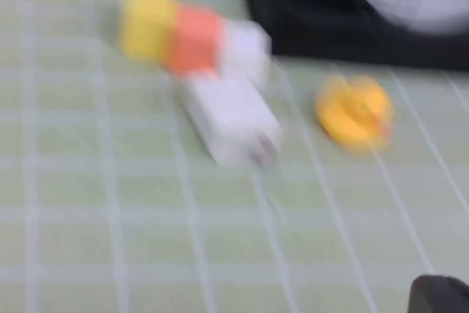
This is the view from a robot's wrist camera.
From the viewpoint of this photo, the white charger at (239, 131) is 18.8 inches away.
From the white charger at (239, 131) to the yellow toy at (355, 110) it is 3.5 inches.
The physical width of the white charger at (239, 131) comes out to 1.9 inches.
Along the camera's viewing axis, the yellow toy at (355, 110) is 20.1 inches out.
